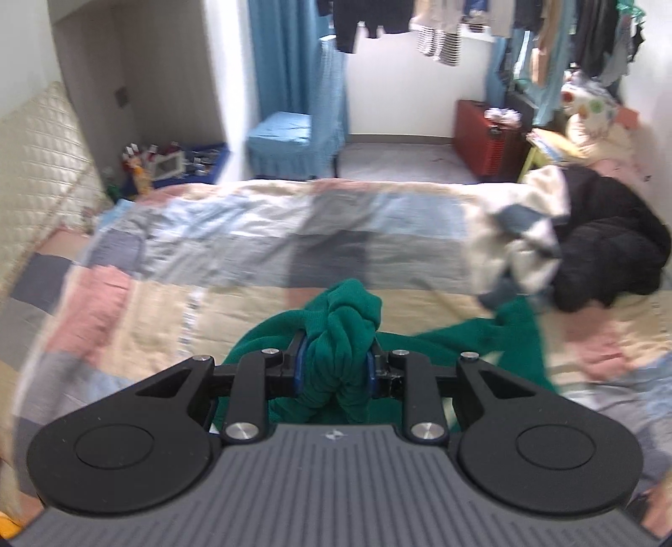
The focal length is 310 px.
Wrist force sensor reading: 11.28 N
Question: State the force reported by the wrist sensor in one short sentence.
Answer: The wrist force sensor reads 11.28 N.

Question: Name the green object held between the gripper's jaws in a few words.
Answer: A piece of green clothing

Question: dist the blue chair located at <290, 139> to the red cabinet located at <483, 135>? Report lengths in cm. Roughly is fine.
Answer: 125

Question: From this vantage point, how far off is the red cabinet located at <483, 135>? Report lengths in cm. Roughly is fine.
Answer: 175

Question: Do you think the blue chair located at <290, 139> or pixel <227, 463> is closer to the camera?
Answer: pixel <227, 463>

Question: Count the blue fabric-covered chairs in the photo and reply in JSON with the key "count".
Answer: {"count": 1}

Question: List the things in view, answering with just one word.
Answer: Bedroom

